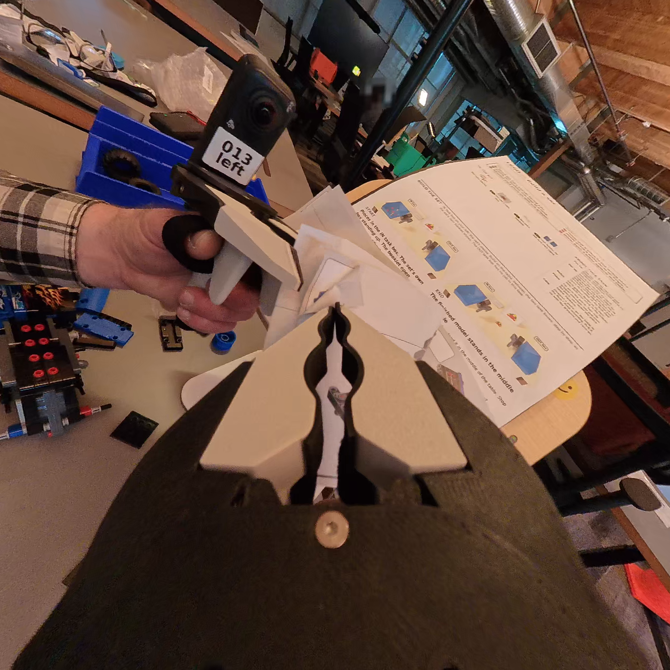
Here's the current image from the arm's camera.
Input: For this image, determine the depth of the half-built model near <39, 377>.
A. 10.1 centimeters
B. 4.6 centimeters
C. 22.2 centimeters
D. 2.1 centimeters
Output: C. 22.2 centimeters
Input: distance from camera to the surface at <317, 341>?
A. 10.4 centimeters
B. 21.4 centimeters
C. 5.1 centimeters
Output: A. 10.4 centimeters
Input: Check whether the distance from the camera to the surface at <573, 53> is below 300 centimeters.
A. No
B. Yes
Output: A. No
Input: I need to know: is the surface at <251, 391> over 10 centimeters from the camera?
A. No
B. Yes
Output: A. No
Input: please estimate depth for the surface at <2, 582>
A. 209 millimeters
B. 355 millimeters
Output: A. 209 millimeters
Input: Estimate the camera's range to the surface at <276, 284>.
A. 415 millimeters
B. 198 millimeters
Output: B. 198 millimeters
